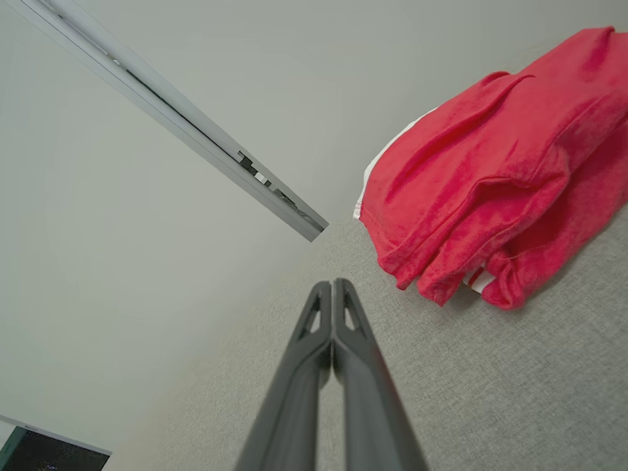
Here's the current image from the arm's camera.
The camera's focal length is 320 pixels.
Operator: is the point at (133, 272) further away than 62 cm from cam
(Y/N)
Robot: Y.
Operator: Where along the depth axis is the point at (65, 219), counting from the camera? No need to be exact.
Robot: 76 cm.
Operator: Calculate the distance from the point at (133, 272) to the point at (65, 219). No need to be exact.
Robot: 18 cm.
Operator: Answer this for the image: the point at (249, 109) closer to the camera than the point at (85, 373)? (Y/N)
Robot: Y.
